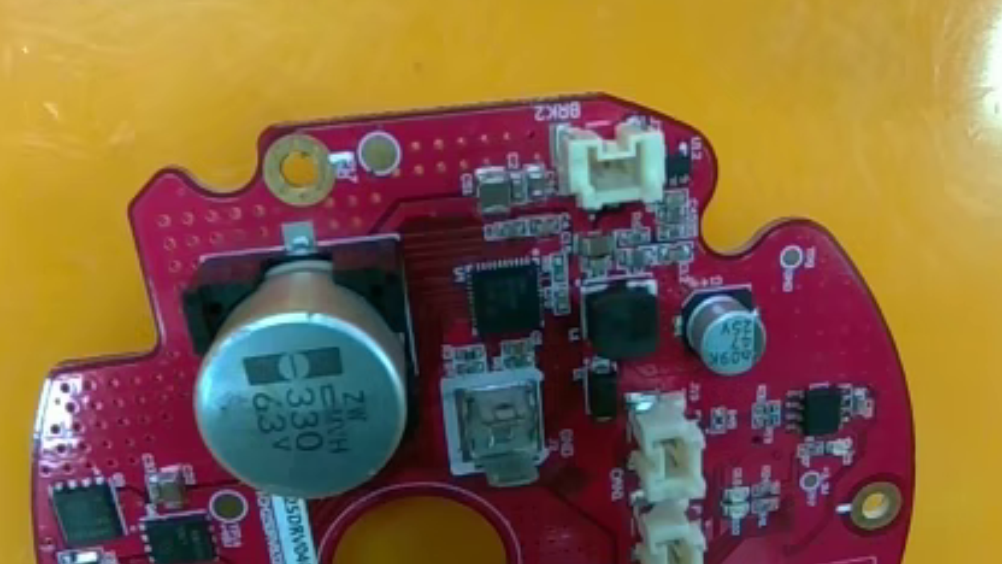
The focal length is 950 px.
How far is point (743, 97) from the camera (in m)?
0.103
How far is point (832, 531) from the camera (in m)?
0.103
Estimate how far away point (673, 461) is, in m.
0.095
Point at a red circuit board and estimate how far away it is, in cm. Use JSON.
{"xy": [793, 521], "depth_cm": 10.2}
